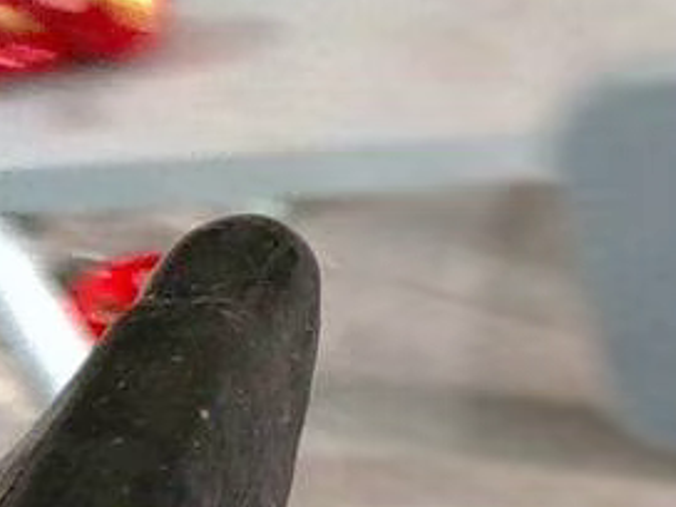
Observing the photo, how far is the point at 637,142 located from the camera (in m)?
0.376

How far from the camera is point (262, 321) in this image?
0.270ft

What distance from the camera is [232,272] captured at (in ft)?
0.290

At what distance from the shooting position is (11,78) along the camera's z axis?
2.853ft

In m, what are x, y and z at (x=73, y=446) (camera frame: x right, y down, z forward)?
(-0.016, 0.012, 0.067)

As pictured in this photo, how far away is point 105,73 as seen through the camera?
85.5 centimetres

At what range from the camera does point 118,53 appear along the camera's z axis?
843mm

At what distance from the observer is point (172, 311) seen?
8.1 centimetres

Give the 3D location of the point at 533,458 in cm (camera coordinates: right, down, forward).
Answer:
(19.7, 20.6, 100.8)

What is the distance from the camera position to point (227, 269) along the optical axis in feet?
0.292

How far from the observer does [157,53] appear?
85.6cm

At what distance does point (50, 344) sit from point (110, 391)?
36.25 inches

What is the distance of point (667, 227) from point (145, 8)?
0.552 meters

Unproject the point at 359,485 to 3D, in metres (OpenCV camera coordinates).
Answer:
(0.025, 0.236, 1.053)
